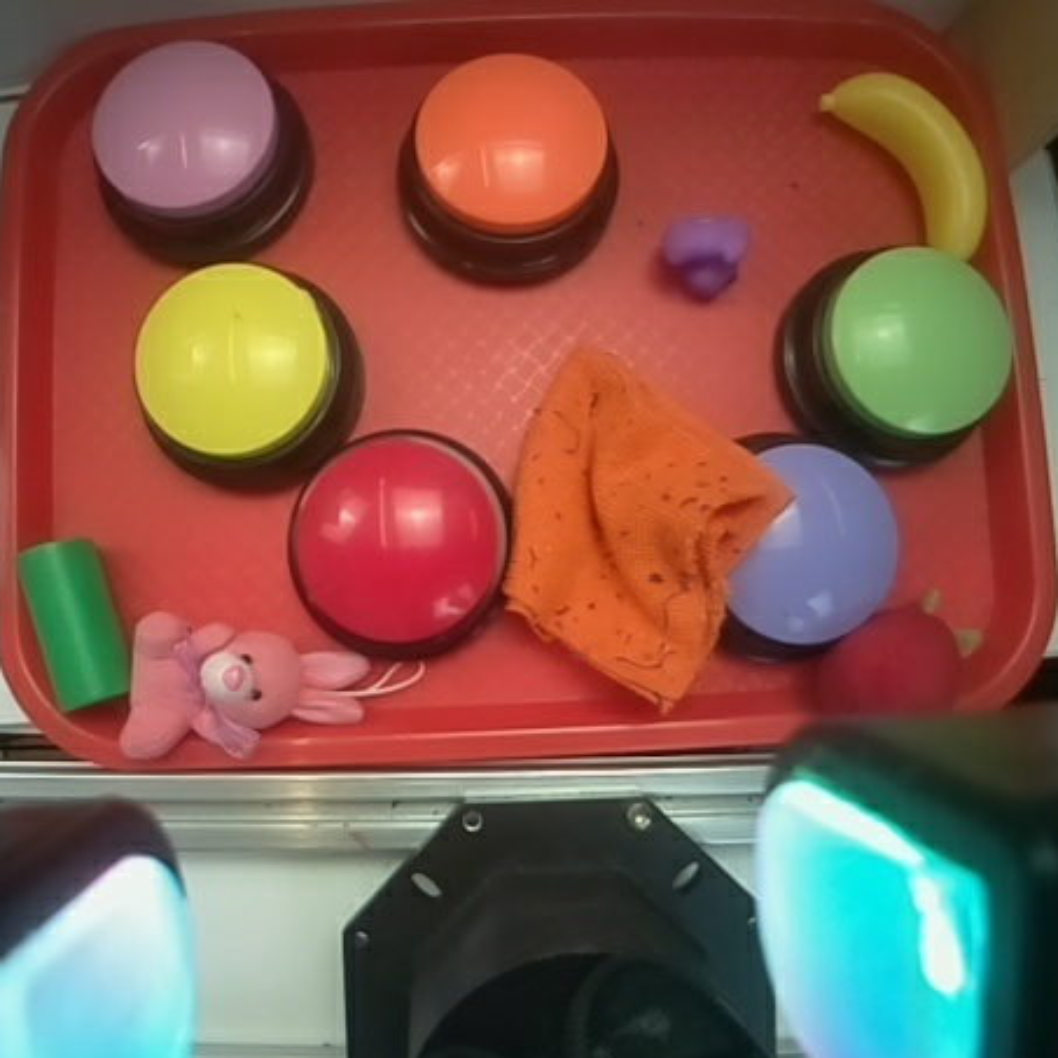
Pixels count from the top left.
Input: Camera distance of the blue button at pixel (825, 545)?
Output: The camera is 271 millimetres from the blue button at pixel (825, 545).
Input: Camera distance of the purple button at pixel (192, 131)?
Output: The camera is 286 millimetres from the purple button at pixel (192, 131).
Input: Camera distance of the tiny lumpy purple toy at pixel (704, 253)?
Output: The camera is 286 millimetres from the tiny lumpy purple toy at pixel (704, 253).
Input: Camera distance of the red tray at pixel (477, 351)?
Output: The camera is 312 millimetres from the red tray at pixel (477, 351).
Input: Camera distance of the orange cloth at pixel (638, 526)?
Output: The camera is 270 millimetres from the orange cloth at pixel (638, 526).
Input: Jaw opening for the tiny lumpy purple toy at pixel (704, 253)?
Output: Around 30 millimetres, I'd say.
